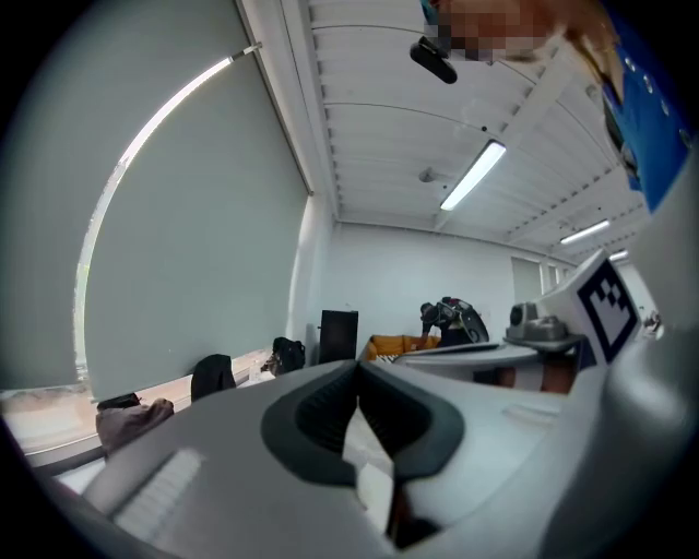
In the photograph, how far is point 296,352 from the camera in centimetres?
157.9

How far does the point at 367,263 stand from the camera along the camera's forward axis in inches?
119.71

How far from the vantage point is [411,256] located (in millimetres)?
3075

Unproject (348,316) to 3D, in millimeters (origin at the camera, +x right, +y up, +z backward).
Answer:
(-63, -394, -1761)

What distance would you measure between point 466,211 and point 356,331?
114.34 inches

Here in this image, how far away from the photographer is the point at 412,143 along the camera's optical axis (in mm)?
1516

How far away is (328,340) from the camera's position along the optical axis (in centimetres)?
171.6

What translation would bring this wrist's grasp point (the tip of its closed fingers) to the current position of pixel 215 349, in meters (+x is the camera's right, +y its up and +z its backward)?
(-0.808, -0.351, -0.629)

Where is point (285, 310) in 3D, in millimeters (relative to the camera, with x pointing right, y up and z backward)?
(-776, -346, -1751)

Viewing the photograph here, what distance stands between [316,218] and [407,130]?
1536 mm

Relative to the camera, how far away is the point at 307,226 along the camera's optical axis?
6.805ft

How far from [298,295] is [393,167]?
6.822 ft

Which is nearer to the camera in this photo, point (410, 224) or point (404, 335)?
point (404, 335)

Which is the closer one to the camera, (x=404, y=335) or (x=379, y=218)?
(x=404, y=335)

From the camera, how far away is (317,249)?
2119 millimetres

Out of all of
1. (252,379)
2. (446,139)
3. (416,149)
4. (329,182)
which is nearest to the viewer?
(252,379)

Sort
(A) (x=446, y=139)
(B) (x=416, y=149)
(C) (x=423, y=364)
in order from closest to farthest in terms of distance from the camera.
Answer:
1. (C) (x=423, y=364)
2. (A) (x=446, y=139)
3. (B) (x=416, y=149)

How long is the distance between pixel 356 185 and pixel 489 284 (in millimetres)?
3322

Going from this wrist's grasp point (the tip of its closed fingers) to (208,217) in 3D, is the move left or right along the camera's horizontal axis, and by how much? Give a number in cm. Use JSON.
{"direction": "left", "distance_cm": 75.4}

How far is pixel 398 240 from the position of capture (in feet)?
10.310

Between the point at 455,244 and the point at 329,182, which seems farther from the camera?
the point at 455,244

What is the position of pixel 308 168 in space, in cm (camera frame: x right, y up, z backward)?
(-54.4, 131.5, -168.8)

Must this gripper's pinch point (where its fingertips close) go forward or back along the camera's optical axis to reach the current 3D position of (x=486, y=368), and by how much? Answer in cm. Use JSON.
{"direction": "back", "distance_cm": 3.9}

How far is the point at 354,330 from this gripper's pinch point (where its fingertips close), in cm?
169.9

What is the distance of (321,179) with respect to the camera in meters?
1.926

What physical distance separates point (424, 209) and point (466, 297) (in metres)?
1.911

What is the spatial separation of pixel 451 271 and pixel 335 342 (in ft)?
8.651
